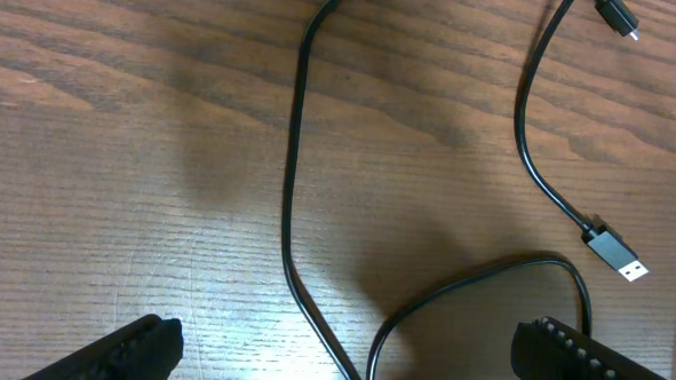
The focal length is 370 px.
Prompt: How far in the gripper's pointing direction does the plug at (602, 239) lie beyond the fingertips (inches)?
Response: 4.5 in more.

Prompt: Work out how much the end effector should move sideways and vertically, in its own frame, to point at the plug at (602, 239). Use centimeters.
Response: You'd move 14.8 cm right and 3.9 cm down.

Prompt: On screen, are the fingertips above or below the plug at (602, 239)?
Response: In the shot, the fingertips are below the plug at (602, 239).

